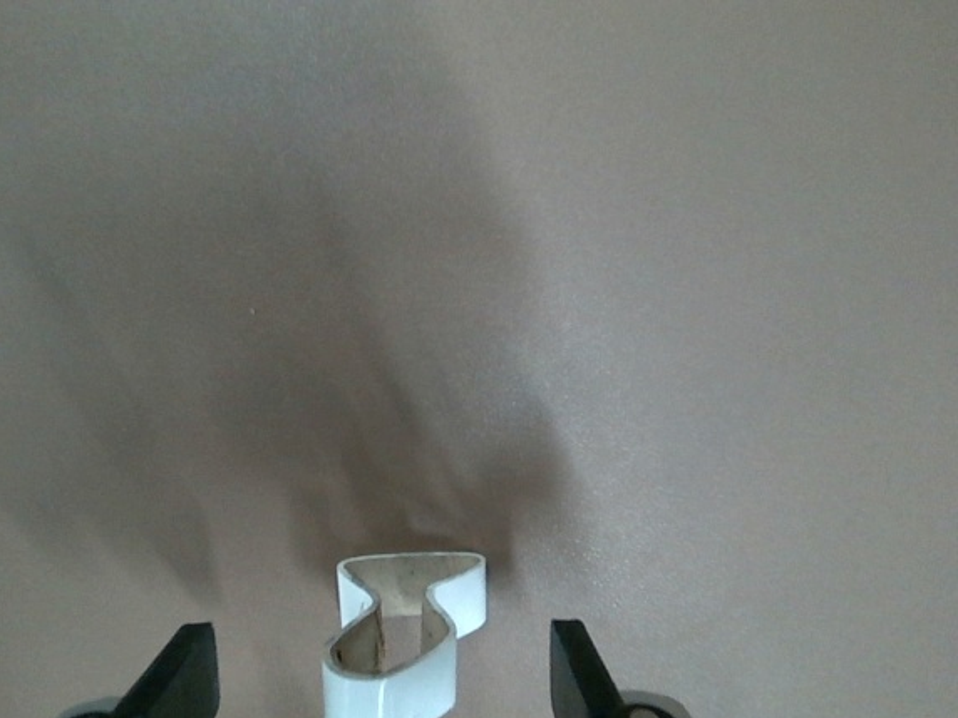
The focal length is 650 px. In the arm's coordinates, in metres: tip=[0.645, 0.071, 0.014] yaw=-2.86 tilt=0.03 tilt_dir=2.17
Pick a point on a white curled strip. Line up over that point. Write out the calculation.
White curled strip: pixel (379, 707)
Where the gripper would land: (383, 640)
Error right in the image ≈ 0.001 m
Error up in the image ≈ 0.006 m (measured parallel to the ground, though from here the point appears below the landing spot)
Image right, in the arm's axes = (cos(yaw), sin(yaw)) = (cos(-2.86), sin(-2.86)) = (-0.961, -0.278)
Image up, in the arm's axes = (-sin(yaw), cos(yaw)) = (0.278, -0.961)
Move = error right · image right + error up · image up = 0.001 · (-0.961, -0.278) + 0.006 · (0.278, -0.961) = (0.001, -0.006) m
New position = tip + move = (0.645, 0.071) + (0.001, -0.006) = (0.646, 0.065) m
Length of the move = √(0.001² + (-0.006)²) = 0.006 m
Lined up before moving (within 0.02 m)? 0.006 < 0.02, so yes
